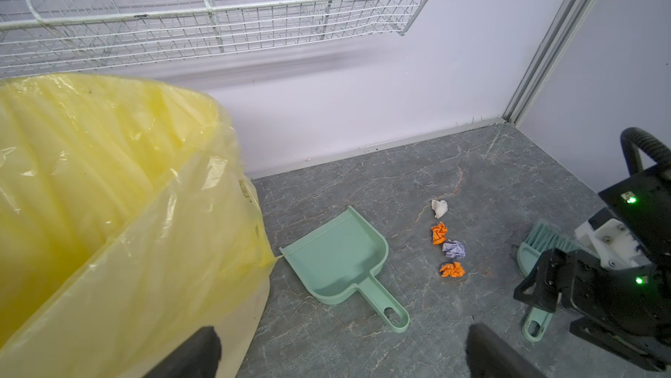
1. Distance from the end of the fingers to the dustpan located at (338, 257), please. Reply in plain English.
313 mm.
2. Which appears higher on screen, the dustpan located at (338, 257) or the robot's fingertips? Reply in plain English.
In the picture, the dustpan located at (338, 257) appears higher than the robot's fingertips.
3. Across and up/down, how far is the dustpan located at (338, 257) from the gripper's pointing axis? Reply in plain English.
Move the gripper 7 mm to the right and 172 mm down.
